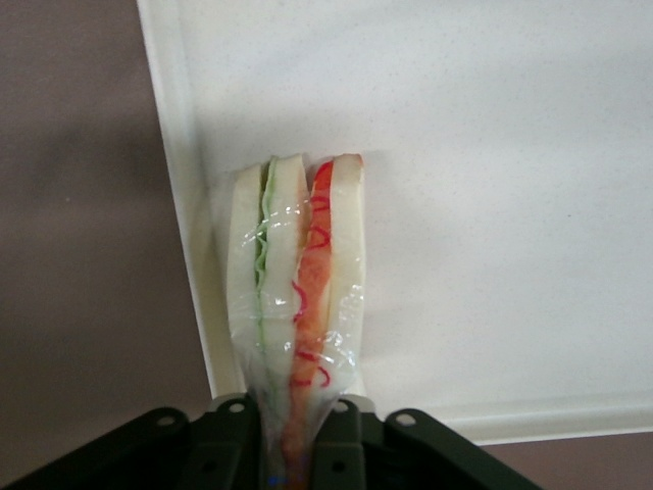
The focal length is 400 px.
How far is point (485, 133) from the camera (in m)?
0.169
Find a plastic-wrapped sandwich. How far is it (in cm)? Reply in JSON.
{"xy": [296, 270], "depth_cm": 13.1}
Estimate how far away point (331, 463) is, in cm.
8.7
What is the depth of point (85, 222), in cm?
17.4
